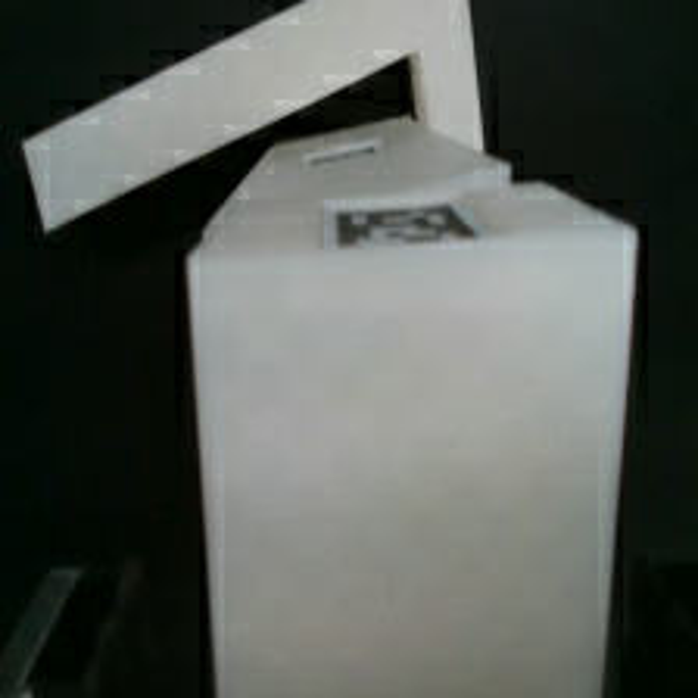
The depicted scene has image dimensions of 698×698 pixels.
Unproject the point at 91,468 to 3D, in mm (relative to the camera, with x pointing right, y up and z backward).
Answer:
(-127, -34, -239)

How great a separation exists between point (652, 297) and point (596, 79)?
6.8 centimetres

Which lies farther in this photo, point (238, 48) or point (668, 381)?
point (668, 381)

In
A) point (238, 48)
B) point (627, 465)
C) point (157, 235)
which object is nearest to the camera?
point (238, 48)

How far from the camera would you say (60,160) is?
7.39 inches

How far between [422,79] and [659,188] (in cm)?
12.6

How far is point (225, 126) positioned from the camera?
7.47 inches

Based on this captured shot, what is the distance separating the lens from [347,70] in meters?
0.189

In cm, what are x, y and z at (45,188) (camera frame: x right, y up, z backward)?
(-11.8, 3.3, -18.9)

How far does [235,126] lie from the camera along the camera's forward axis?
0.190 m

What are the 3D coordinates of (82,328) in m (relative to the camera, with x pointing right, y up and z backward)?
(-0.125, 0.004, -0.228)

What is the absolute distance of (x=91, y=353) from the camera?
230 millimetres

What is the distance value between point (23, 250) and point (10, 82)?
1.61 inches

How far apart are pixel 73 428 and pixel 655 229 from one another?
0.282 m

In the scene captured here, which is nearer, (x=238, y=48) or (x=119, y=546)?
(x=238, y=48)

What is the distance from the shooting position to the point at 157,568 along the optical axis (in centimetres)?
25.0

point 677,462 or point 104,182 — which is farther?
point 677,462

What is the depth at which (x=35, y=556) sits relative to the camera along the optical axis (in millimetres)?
245

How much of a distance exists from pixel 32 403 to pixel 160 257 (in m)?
0.074

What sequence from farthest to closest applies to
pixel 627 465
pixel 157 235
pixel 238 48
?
pixel 627 465
pixel 157 235
pixel 238 48

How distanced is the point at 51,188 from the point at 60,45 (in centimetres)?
4.3

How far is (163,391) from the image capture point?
0.770 ft

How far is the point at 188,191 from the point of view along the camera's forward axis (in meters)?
0.221
